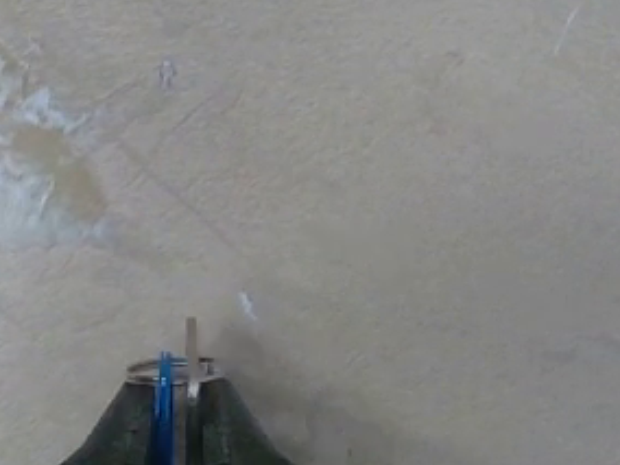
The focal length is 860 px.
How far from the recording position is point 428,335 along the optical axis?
0.531 ft

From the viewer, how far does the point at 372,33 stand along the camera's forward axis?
163mm

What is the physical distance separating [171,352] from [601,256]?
0.268 feet

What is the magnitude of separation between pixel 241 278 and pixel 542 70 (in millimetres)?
67

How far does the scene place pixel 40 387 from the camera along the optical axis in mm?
150

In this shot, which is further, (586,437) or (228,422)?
(586,437)

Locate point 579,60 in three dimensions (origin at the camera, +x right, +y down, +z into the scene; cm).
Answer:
(4.9, -3.1, 16.9)

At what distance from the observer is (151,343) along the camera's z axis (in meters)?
0.154

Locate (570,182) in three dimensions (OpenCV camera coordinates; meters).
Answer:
(0.047, -0.009, 0.167)

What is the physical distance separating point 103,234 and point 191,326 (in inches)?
0.91

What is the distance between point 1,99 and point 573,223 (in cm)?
10.8

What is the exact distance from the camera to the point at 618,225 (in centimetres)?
16.8

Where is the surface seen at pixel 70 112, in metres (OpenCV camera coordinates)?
(-0.044, -0.022, 0.154)

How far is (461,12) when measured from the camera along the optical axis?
16.6 cm

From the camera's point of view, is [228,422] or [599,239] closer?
[228,422]

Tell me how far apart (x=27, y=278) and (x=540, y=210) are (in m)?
0.095

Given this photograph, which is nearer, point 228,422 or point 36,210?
point 228,422

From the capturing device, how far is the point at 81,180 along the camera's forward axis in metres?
0.154

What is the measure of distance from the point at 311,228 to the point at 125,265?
0.035 m

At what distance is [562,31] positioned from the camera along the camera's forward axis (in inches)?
6.64

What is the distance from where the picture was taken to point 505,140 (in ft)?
0.544
